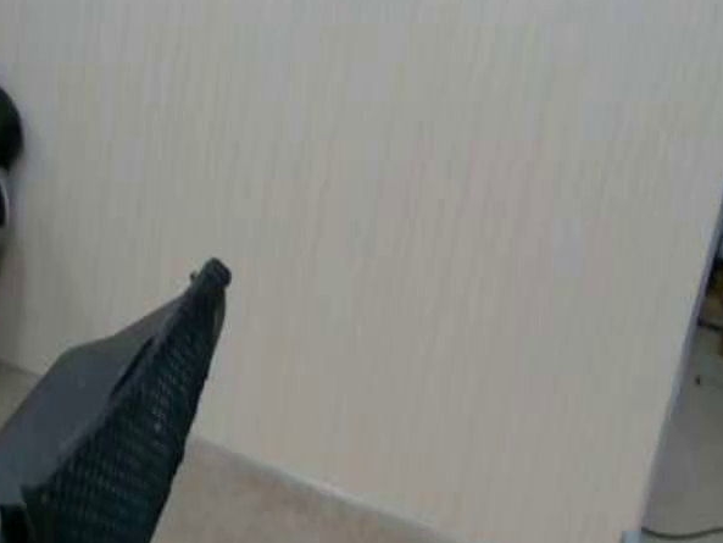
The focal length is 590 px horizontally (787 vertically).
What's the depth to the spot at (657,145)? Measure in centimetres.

It's 94.2 centimetres away.

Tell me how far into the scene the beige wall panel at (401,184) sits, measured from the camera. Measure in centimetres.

About 103.3 centimetres from the camera.

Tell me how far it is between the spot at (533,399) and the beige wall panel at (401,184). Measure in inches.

Best guess: 14.4 inches.

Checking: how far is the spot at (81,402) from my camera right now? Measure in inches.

Its depth is about 3.4 inches.

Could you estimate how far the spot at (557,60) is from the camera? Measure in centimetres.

It's roughly 96.0 centimetres from the lens.

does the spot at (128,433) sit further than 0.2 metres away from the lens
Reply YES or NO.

NO

